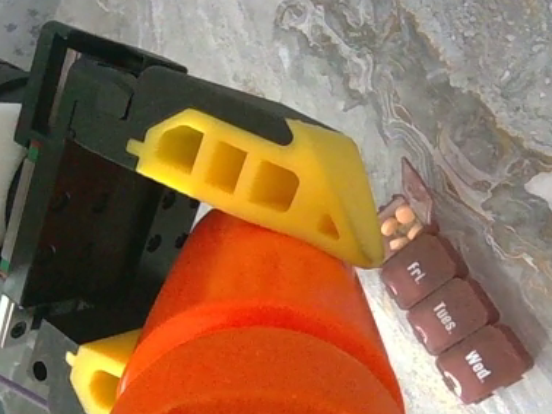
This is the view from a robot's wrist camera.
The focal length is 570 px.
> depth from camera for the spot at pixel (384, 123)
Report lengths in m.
Roughly 0.357 metres from the viewpoint.
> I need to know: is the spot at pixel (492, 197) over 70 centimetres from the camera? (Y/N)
N
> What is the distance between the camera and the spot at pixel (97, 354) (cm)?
Approximately 14.7 centimetres.
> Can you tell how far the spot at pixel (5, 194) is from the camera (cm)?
Somewhere near 15.8 centimetres.
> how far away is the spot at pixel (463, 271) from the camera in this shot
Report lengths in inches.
The depth is 12.1 inches.
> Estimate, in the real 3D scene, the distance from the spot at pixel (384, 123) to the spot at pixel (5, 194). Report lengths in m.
Roughly 0.249 metres in a straight line.
